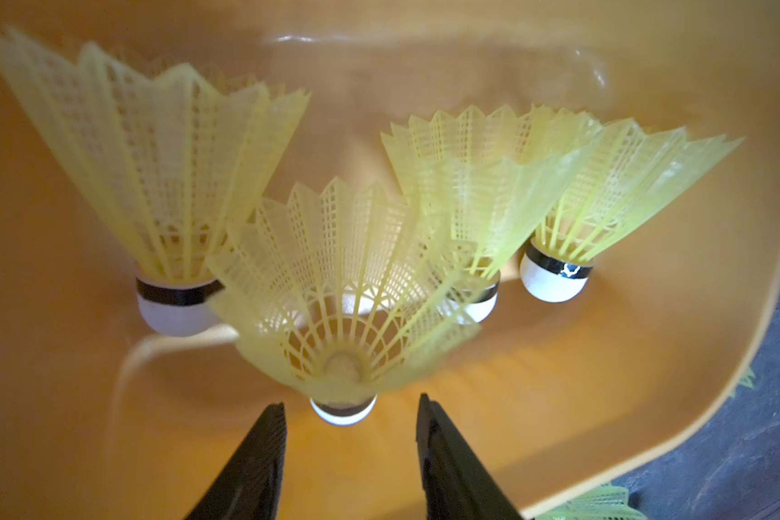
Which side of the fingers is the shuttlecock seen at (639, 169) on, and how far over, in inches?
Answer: 3.8 inches right
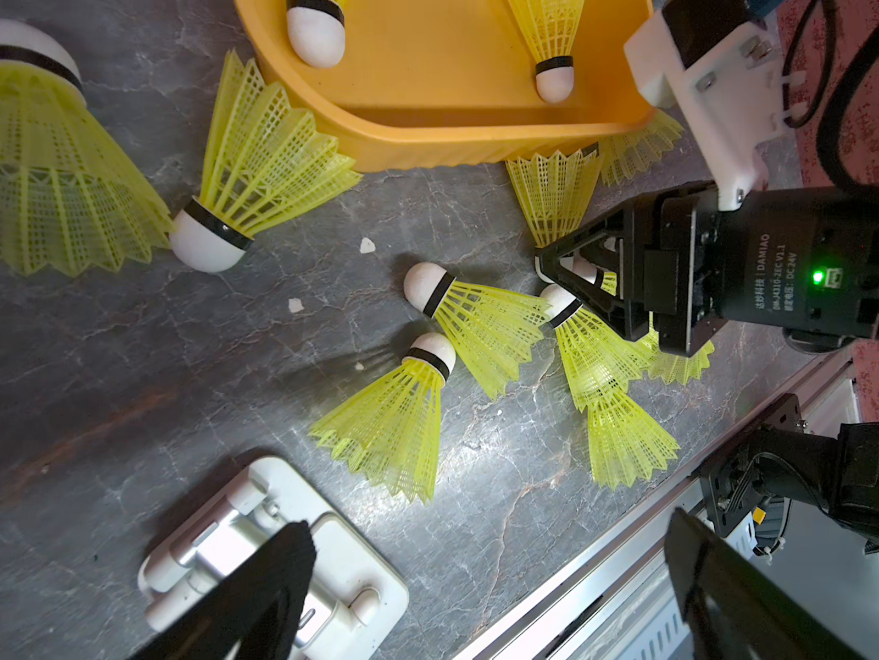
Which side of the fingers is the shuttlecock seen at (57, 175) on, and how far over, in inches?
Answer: 6.0 inches left
